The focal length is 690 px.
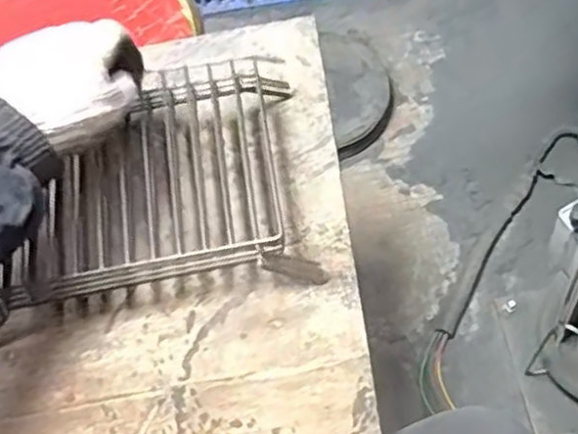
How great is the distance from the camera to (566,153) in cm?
116.4

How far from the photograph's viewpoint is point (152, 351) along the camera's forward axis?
59.4cm

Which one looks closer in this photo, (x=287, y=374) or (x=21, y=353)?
(x=287, y=374)

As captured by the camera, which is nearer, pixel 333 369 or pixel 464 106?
pixel 333 369

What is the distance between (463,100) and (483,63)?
0.298 ft

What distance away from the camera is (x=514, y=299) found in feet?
3.524

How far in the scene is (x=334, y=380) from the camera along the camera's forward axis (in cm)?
54.5

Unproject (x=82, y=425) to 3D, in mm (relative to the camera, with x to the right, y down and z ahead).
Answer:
(-159, 166, 570)

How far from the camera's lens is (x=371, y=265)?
116.3cm

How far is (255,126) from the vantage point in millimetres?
692

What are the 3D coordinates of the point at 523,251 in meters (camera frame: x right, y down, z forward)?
(0.394, 0.057, 1.116)

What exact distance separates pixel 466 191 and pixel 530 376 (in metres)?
0.365

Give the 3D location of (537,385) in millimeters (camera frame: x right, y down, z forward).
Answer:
(371, 251, 971)

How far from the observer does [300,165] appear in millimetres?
663

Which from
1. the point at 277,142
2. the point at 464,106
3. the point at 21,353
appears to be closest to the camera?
the point at 21,353

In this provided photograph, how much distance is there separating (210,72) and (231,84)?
0.022 metres

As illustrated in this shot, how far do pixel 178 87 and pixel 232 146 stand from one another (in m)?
0.069

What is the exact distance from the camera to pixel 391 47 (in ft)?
4.689

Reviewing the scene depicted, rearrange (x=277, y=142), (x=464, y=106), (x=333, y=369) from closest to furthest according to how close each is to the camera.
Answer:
(x=333, y=369) → (x=277, y=142) → (x=464, y=106)

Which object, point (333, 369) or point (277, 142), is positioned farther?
point (277, 142)

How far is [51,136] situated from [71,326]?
16.8 cm

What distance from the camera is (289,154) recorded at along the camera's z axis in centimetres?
67.5

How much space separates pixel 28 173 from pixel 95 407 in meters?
0.189
